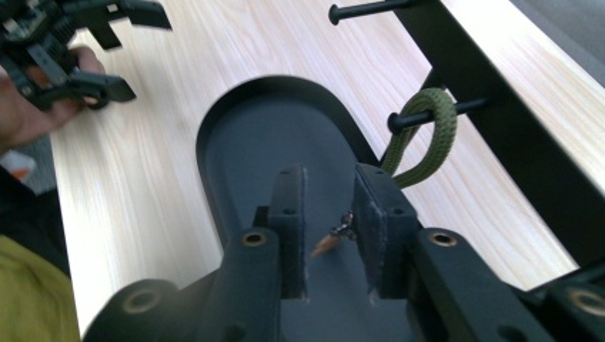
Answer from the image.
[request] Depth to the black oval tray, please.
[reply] 329 mm
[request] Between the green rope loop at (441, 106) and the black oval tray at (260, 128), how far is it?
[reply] 237 mm
